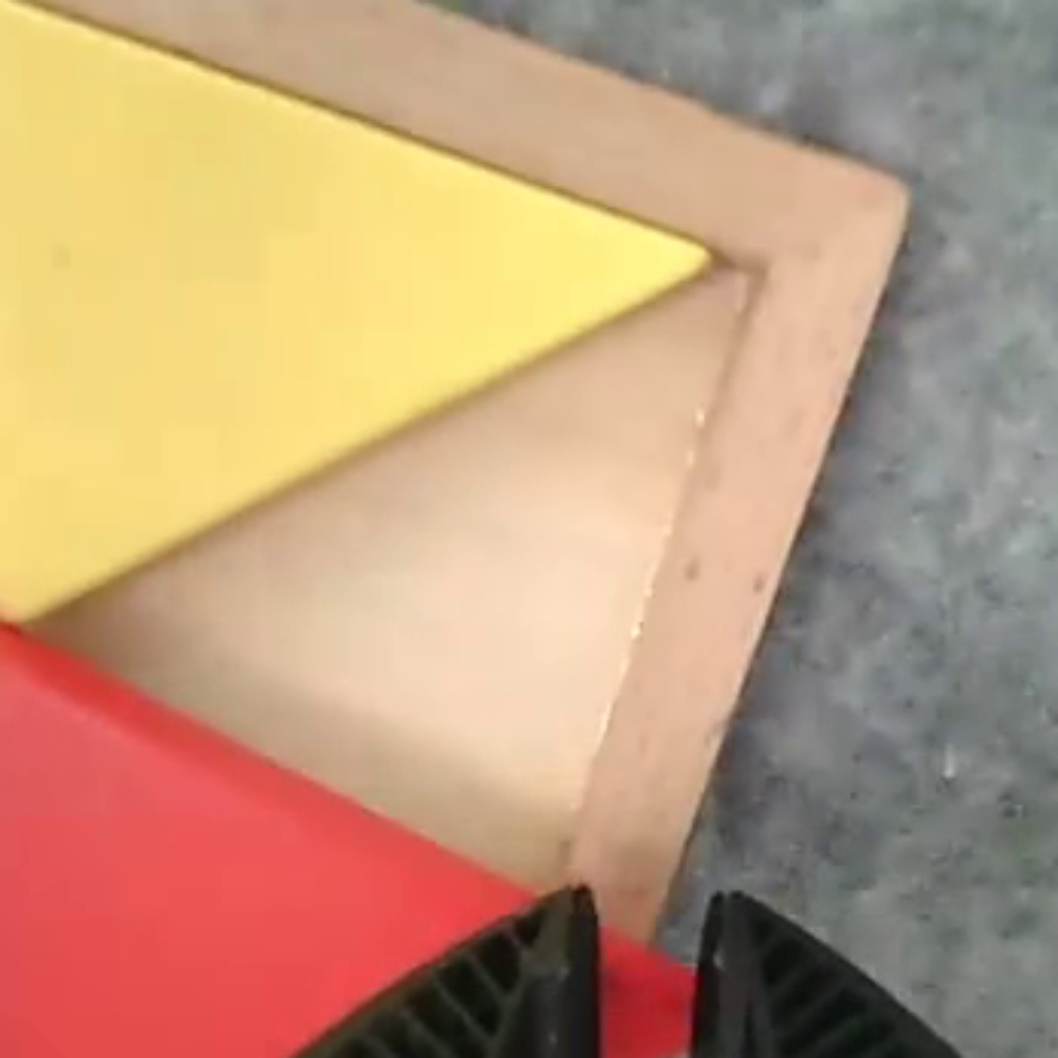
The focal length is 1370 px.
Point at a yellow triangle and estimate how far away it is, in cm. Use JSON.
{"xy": [141, 294], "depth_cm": 11.4}
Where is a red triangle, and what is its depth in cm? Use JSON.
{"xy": [80, 873], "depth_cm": 11.8}
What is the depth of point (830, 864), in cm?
13.7
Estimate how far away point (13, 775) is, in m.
0.12
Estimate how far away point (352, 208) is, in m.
0.11
